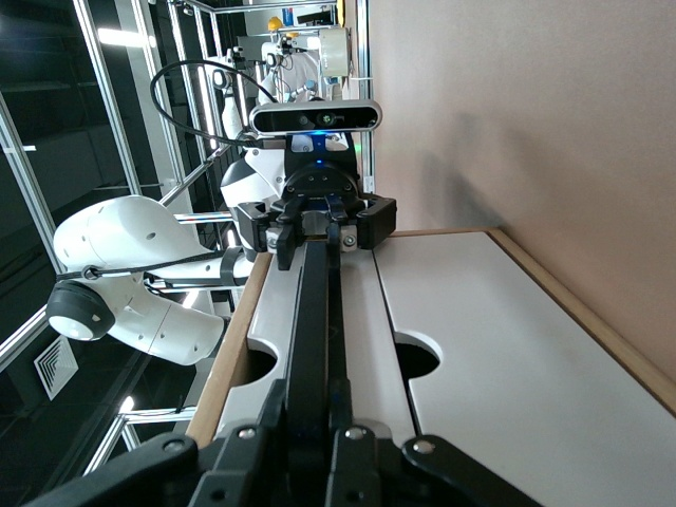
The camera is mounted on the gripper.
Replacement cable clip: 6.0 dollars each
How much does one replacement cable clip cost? One replacement cable clip costs 6.0 dollars.
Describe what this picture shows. A white robot arm with a black gripper and a camera bar reaches over white panels with wooden edges, beside a plain wall and a metal frame.
How far back from the lens is the bar seen at (314, 306)? 186 mm.
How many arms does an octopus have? An octopus has eight arms.
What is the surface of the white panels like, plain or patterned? The white panels are plain and smooth, with no printed pattern.
